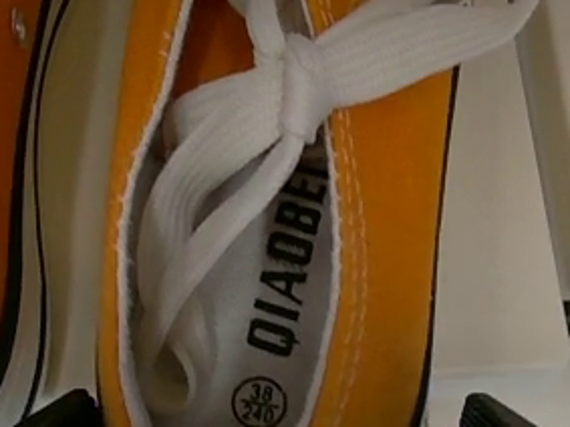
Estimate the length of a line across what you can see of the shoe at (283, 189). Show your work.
True size ≈ 6.1 cm
Edge pixels: (113, 170), (438, 208)
Size in the image = √((438 − 113)² + (208 − 170)²) = 327 px
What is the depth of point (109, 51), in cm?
20.4
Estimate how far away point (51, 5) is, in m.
0.188
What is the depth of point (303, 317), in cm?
16.4
